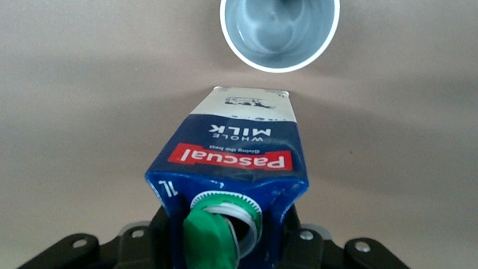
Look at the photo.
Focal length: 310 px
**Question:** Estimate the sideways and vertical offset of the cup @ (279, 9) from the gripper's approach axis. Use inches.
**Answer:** Right 1.6 in / up 5.6 in

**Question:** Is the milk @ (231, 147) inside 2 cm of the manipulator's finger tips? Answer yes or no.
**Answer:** No

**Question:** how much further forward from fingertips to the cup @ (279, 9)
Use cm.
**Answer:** Roughly 14.7 cm

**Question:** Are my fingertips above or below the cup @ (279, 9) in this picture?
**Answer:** Below

